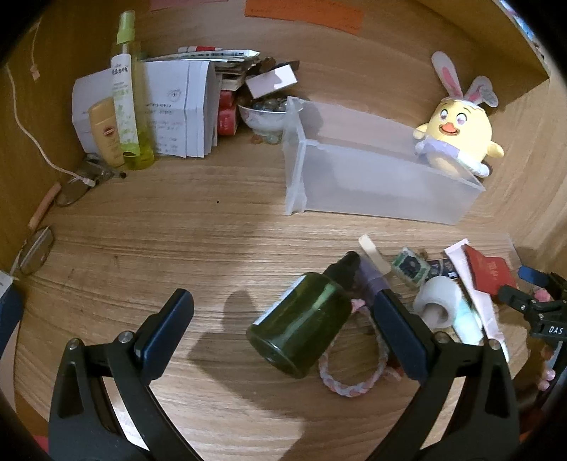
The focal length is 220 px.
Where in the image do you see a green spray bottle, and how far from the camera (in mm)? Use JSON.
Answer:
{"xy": [131, 99], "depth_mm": 173}

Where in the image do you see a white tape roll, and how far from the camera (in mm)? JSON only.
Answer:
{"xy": [438, 301], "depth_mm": 122}

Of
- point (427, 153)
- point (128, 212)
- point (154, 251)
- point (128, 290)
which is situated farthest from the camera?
point (427, 153)

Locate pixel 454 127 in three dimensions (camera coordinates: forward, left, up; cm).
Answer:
(27.9, -32.2, 19.2)

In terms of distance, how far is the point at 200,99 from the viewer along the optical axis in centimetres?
20.3

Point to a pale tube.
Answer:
[475, 294]

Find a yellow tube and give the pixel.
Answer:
[105, 131]

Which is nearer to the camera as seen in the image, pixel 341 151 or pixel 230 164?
pixel 341 151

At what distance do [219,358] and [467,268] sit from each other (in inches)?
9.05

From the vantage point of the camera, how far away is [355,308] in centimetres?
13.5

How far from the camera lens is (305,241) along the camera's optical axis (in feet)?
0.63

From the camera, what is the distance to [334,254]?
18.5 cm

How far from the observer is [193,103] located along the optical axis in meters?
0.21

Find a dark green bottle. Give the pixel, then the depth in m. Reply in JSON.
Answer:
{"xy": [305, 319], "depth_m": 0.102}

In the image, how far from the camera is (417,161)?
337mm

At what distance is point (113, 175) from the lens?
8.69 inches

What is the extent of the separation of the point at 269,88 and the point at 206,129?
11.6cm

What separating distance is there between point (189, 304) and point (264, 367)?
6.1 centimetres

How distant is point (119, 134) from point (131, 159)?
0.132 feet

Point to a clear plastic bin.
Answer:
(372,177)

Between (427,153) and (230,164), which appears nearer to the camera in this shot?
(230,164)

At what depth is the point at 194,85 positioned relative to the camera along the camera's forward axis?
0.631 ft

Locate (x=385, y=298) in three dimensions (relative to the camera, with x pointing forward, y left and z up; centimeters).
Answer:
(9.4, -5.0, -3.4)
